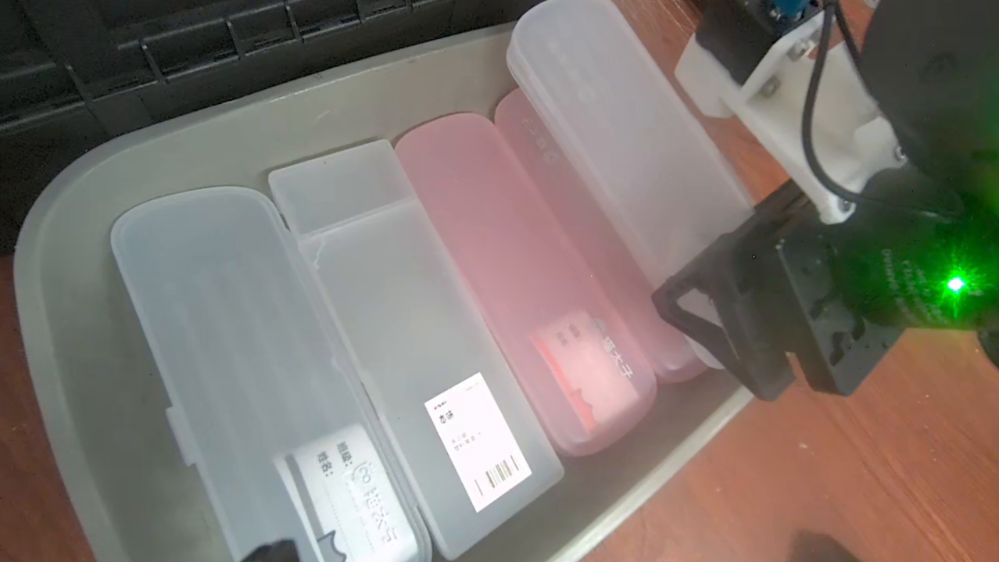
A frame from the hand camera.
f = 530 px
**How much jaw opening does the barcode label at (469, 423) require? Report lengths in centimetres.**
Roughly 3.2 centimetres

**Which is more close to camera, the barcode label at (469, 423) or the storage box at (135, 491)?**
The storage box

